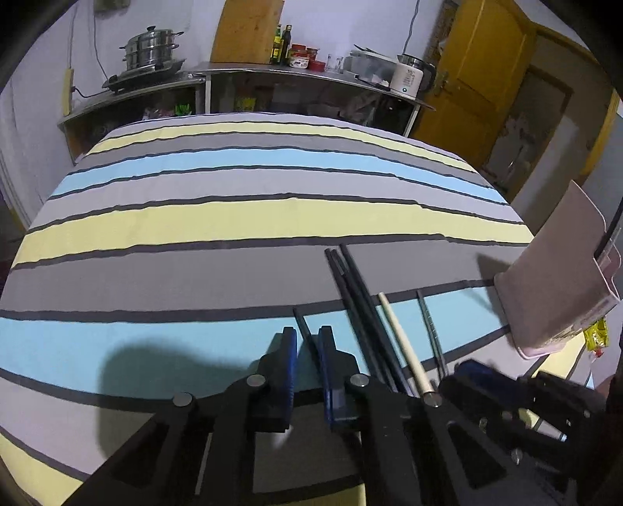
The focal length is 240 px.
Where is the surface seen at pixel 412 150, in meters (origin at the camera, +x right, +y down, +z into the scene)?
(0.187, -0.217, 0.362)

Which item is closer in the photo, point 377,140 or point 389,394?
point 389,394

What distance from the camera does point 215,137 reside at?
0.25m

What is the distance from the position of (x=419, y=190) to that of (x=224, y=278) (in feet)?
0.81

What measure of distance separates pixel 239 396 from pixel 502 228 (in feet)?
1.29

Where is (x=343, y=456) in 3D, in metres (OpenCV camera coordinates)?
(0.018, 0.092, 0.093)

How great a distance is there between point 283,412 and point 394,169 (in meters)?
0.30

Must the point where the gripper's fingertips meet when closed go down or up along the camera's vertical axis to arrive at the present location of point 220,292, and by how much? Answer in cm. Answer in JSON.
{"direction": "up", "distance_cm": 2.2}

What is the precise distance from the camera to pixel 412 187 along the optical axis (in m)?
0.26

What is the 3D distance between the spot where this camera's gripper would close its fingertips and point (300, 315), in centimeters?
1.2

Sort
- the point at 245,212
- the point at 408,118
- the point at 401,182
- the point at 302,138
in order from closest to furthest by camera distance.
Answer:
the point at 245,212 < the point at 401,182 < the point at 302,138 < the point at 408,118

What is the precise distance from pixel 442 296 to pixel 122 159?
370 millimetres

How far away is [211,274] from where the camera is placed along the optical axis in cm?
14.0

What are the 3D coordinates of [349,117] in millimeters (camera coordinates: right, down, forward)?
(249, -932, 1213)

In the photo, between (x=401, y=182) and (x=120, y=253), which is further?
(x=401, y=182)

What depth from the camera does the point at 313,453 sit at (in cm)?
9.2

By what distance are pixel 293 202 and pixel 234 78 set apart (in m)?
1.20

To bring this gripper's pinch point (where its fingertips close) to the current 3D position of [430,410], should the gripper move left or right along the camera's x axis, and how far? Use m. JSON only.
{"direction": "right", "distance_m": 0.039}

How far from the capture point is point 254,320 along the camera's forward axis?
0.13m

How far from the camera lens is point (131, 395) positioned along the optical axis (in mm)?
87

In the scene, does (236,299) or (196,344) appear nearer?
(196,344)

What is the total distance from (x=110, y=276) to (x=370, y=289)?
0.587 ft

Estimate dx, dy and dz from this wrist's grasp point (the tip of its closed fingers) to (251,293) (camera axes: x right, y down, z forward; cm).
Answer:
(-3.4, -2.2, 0.8)

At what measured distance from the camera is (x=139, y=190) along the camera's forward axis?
6.84 inches

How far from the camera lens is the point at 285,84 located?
100.0cm

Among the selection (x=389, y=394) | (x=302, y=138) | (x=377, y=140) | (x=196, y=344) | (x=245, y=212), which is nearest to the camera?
(x=389, y=394)

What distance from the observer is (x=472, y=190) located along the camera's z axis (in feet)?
1.08
